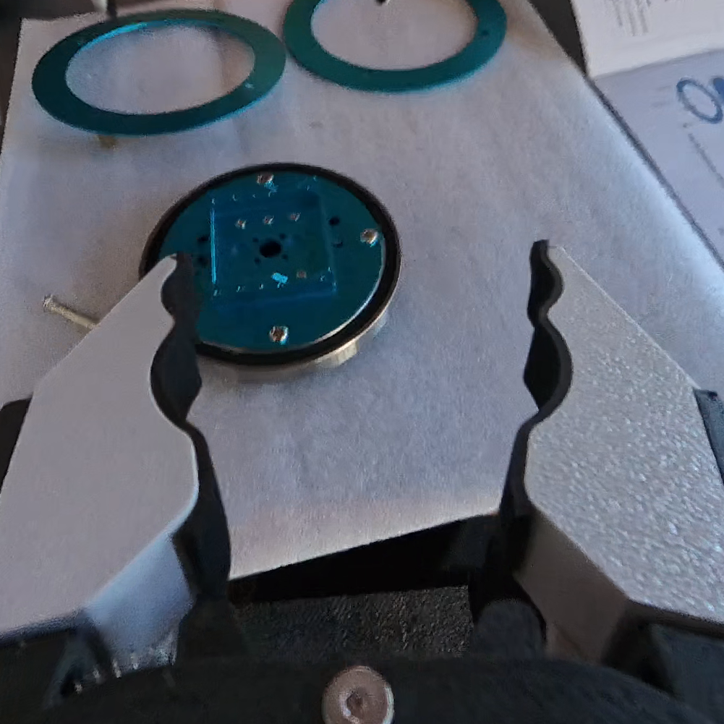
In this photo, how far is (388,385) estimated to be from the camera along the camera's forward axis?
20.1 cm

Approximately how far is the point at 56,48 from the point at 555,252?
288mm

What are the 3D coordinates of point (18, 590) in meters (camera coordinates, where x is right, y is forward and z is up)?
(-0.037, 0.066, -0.024)

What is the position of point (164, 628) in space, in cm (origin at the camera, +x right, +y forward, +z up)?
(-2.4, 7.4, -3.1)

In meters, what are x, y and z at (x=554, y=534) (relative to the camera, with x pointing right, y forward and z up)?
(0.023, 0.071, -0.020)

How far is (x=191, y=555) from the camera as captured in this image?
0.074 m

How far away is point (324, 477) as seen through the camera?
0.188 m

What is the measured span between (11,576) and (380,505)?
0.126 meters

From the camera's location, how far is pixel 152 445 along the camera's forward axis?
0.271 feet

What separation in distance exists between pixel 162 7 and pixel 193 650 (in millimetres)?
356

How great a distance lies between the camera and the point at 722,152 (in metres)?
0.248

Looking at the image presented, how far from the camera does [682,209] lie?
235 millimetres

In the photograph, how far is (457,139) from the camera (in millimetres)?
256

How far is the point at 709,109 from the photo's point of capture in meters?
0.259

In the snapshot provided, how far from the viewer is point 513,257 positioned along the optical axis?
0.738ft
